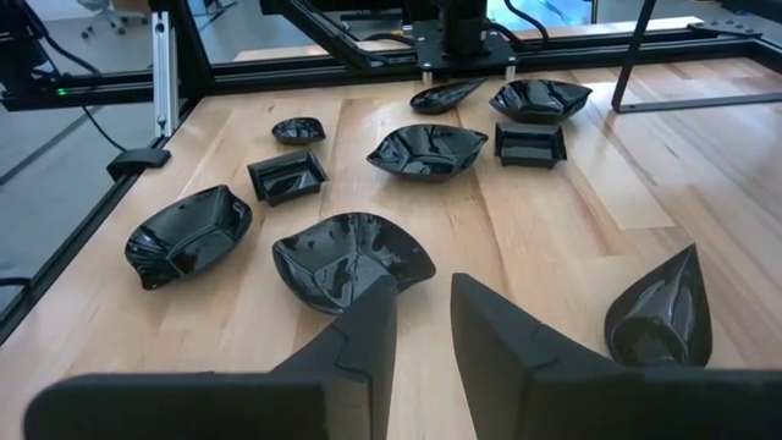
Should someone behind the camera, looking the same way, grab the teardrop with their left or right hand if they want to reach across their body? Left
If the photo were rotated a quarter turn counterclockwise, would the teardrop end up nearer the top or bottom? Top
